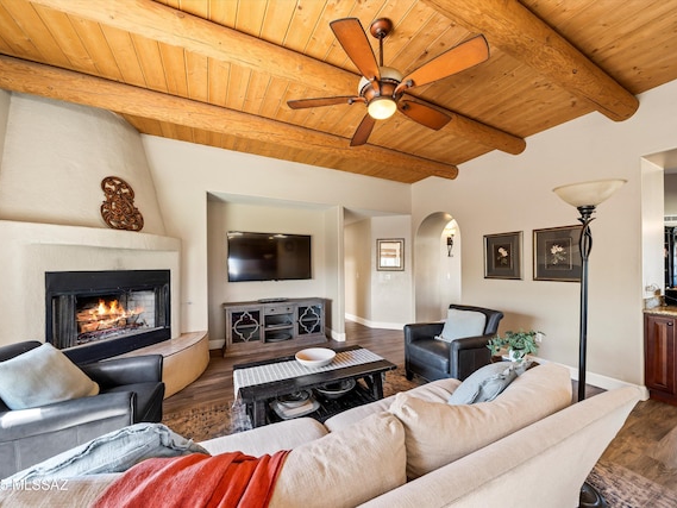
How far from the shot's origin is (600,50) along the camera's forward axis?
203 centimetres

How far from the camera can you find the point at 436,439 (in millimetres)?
903

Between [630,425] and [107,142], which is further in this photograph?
[107,142]

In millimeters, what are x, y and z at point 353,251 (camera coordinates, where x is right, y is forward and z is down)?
(373, 6359, -53)

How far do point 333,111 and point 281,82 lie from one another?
61 centimetres

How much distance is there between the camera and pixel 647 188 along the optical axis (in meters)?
2.60

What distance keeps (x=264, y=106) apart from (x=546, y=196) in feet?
10.9

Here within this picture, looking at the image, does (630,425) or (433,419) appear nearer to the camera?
(433,419)

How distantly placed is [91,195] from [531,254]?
482cm

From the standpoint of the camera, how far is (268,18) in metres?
1.83

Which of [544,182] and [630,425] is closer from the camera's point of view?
[630,425]

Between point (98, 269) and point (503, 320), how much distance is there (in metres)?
4.72

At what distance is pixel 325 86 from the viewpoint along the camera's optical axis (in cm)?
221

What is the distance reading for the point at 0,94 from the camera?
231 cm

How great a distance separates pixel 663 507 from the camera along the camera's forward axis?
1438mm

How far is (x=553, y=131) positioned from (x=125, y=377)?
475cm

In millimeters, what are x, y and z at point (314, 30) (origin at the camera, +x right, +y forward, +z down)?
(-154, 1904, -1513)

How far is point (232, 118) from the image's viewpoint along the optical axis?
2889 mm

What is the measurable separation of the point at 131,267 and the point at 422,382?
3.33 m

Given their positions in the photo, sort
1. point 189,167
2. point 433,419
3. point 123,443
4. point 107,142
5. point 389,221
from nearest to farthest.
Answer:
1. point 123,443
2. point 433,419
3. point 107,142
4. point 189,167
5. point 389,221

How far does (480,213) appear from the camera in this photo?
4051 mm

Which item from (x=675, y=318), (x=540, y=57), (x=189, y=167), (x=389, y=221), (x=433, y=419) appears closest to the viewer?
(x=433, y=419)

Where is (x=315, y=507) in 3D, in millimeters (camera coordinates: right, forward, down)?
(-50, 647, 583)
